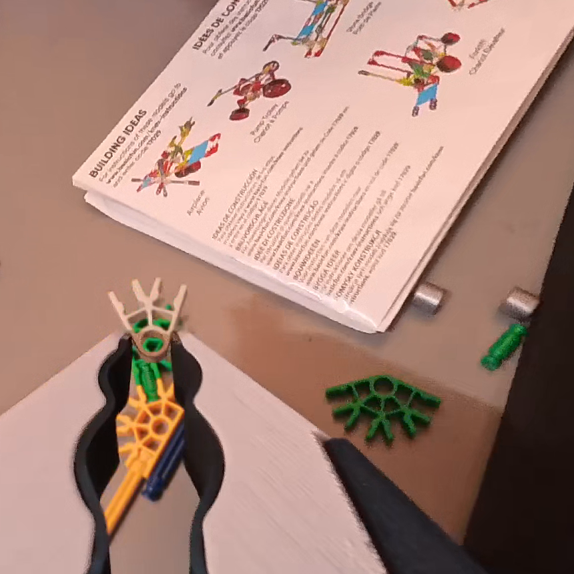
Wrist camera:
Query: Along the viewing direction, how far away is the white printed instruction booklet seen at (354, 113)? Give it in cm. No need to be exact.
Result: approx. 24 centimetres
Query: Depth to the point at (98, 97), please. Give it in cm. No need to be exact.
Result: approx. 28 centimetres
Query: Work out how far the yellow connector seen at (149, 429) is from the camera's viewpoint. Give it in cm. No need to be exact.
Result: approx. 19 centimetres
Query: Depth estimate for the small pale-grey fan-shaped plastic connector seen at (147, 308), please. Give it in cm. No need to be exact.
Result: approx. 15 centimetres
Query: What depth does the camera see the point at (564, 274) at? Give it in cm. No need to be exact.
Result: approx. 22 centimetres
